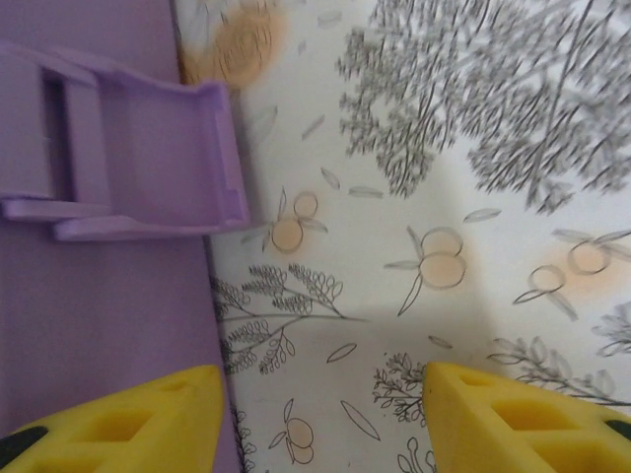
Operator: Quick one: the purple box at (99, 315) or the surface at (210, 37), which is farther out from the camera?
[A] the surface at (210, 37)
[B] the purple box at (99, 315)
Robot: [A]
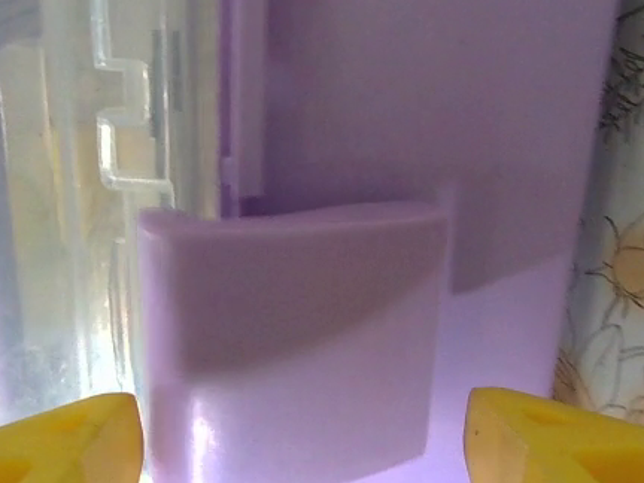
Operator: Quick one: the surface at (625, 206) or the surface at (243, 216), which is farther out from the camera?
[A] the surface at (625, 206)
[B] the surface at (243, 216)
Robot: [A]
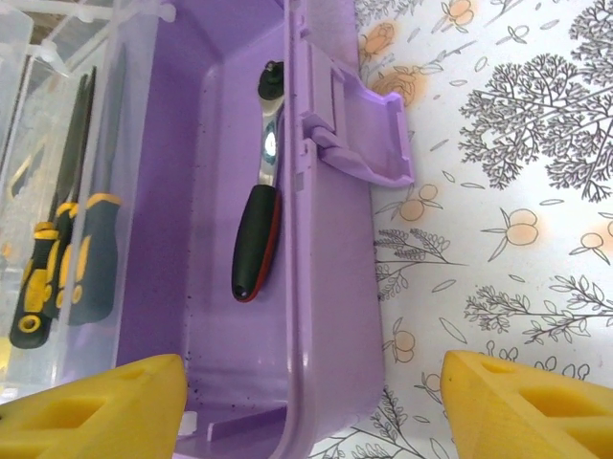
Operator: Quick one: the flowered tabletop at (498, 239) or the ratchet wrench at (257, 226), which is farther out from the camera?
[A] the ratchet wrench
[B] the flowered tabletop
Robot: [A]
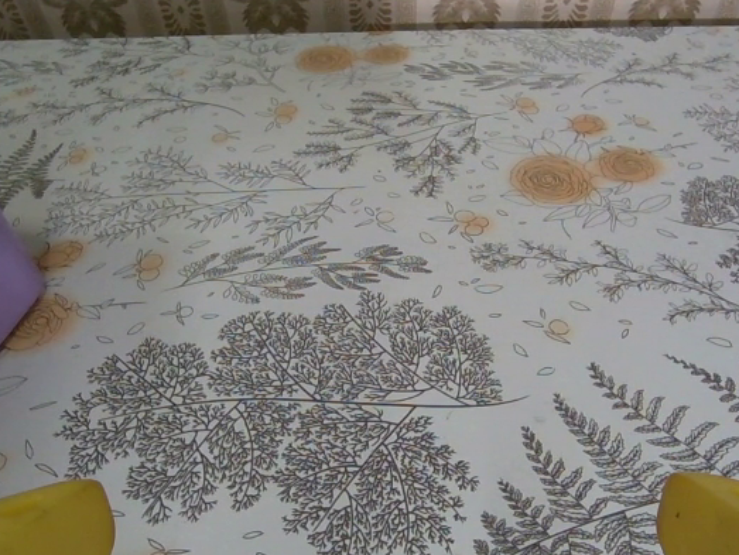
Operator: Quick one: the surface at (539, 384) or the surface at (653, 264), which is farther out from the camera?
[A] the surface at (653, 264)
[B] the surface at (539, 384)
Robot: [A]
